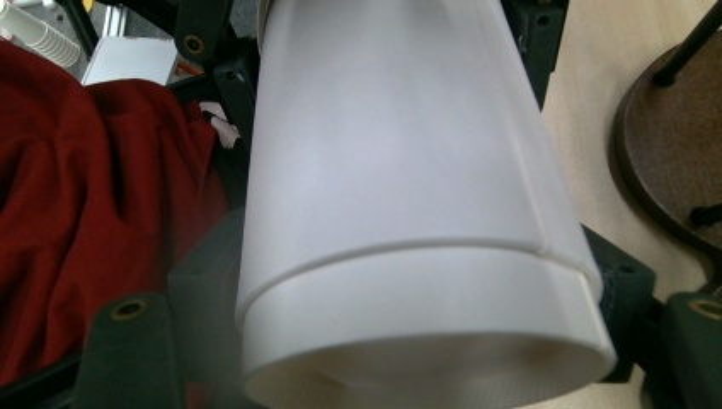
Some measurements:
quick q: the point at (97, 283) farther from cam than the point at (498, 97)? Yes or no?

yes

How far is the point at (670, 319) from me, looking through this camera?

2.4in

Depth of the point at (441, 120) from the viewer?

2.5in

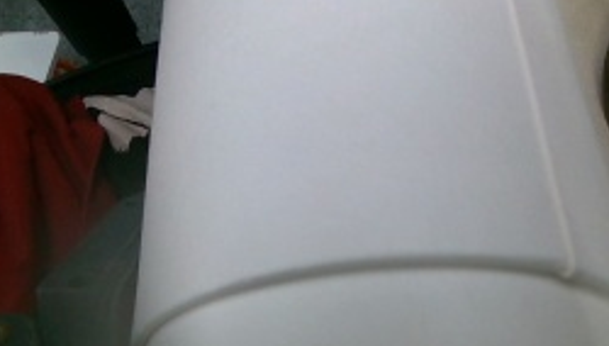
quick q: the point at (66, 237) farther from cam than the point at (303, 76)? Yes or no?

yes

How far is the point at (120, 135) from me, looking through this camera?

12.9in

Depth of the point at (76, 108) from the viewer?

13.7in

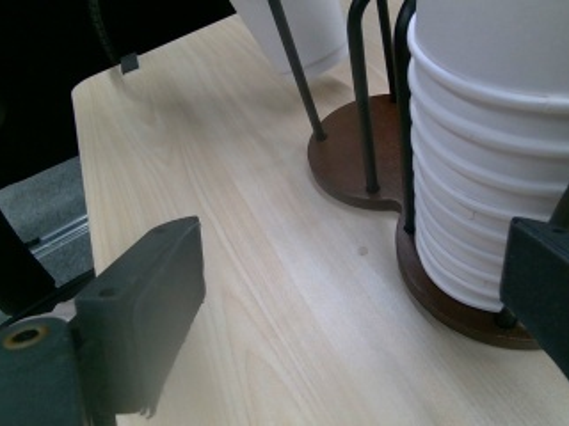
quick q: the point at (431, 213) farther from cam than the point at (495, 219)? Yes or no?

yes

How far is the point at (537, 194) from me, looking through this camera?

4.0in

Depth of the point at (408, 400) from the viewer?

6.4in

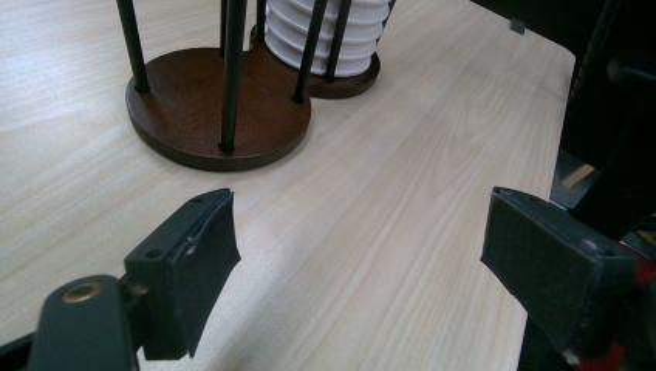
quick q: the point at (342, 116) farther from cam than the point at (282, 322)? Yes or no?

yes

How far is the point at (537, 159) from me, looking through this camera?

10.7in

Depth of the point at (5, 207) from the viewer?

5.6in

